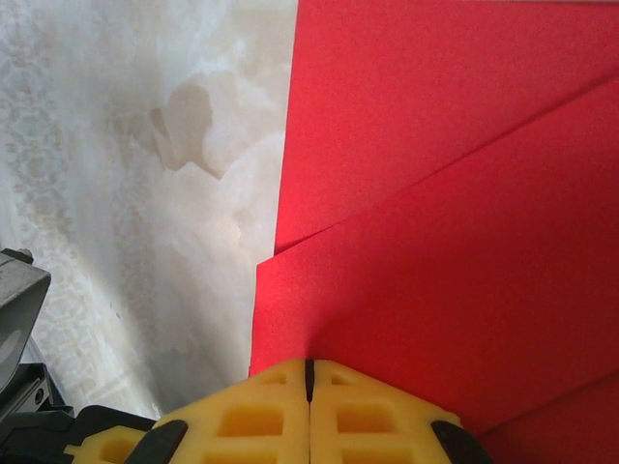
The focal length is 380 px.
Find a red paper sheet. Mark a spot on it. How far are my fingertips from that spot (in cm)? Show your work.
Where the fingertips would meet: at (312, 379), depth: about 9.3 cm
Red paper sheet: at (467, 292), depth: about 6.2 cm
Ahead = object depth - fingertip depth = 6.2 - 9.3 = -3.1 cm
Right of the fingertips: about 2.5 cm
Down from the fingertips: about -2.6 cm
Straight-line distance = sqrt(ahead^2 + right^2 + down^2) = sqrt((-3.1)^2 + 2.5^2 + (-2.6)^2) = 4.8 cm
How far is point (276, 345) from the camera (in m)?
0.10
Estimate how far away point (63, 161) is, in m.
0.22
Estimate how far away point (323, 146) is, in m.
0.08
